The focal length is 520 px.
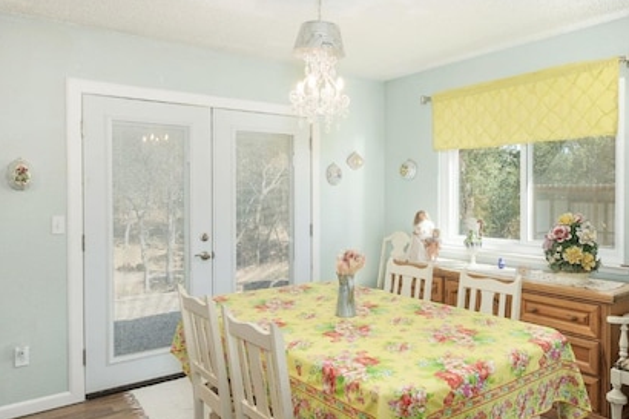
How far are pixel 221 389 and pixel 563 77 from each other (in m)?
2.98

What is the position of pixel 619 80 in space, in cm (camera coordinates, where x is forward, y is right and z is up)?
(321, 192, 81)

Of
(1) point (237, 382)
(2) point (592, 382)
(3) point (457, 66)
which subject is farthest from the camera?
(3) point (457, 66)

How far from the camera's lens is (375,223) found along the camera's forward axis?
16.5ft

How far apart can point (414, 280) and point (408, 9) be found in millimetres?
1637

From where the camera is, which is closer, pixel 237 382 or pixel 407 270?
pixel 237 382

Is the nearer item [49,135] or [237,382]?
[237,382]

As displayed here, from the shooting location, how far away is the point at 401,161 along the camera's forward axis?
4889mm

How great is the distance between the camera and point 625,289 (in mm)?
2995

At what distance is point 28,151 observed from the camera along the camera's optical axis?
132 inches

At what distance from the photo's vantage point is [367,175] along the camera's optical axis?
4.96 meters

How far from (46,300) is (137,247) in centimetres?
65

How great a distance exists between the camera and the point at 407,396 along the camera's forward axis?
60.7 inches

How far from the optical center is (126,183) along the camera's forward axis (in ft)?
12.1

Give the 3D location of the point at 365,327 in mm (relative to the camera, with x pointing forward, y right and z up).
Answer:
(2290, 232, -529)

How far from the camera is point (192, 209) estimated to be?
3.92 m

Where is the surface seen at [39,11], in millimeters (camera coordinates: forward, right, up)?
(3293, -1667, 1198)

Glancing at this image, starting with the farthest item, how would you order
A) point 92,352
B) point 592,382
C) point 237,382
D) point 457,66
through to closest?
1. point 457,66
2. point 92,352
3. point 592,382
4. point 237,382

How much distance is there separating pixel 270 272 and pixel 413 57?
2117 mm

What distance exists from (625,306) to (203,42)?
3303 mm

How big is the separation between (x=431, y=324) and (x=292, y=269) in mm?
2268

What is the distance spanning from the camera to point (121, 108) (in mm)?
3662
